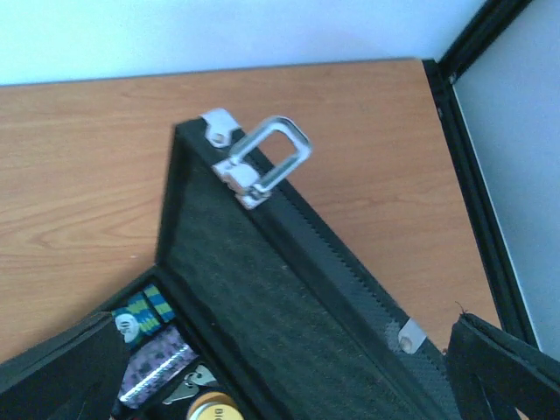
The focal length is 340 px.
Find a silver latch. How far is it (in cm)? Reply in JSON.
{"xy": [251, 187], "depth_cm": 16.3}
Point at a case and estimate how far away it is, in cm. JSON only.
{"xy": [296, 330], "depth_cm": 20.5}
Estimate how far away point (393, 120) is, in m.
0.450
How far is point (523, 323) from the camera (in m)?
0.420
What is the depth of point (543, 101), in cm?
38.5
